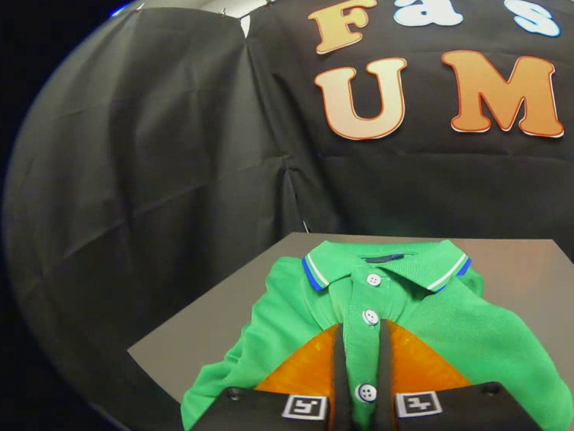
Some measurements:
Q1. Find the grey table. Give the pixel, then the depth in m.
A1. column 554, row 274, 0.140 meters

